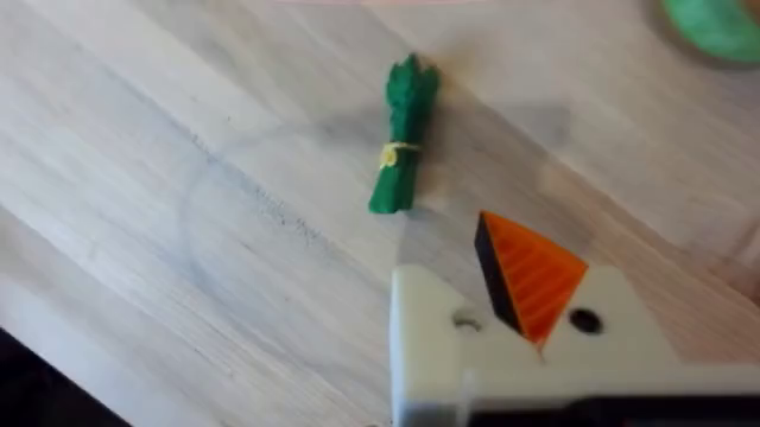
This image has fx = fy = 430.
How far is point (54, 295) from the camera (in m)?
0.348
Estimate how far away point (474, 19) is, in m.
0.296
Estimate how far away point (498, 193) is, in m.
0.306
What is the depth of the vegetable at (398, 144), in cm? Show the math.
Physical span ≈ 11.0 cm
Opposite edges: (384, 212), (418, 57)
Apparent span = √((418 − 384)² + (212 − 57)²) = 159 px
Distance = focal length × physical span / apparent span = 430 × 11.0 / 159 = 29.7 cm
